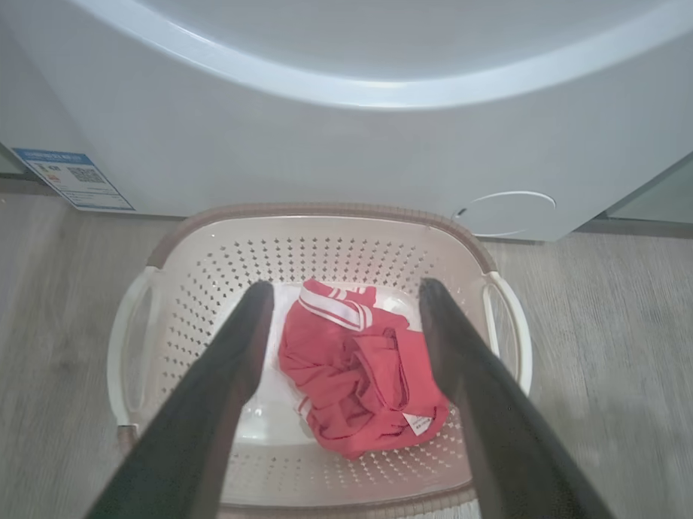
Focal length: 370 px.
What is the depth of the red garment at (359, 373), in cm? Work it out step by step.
True size ~ 18.7 cm
Opposite edges: (325, 284), (388, 450)
Size in the image = sqrt((388 - 325)**2 + (450 - 284)**2) = 178 px
Depth = focal length * true size / size in the image = 370 * 18.7 / 178 = 38.9 cm
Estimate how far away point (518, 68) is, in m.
0.257
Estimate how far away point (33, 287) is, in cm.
44.1
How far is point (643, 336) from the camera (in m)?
0.513
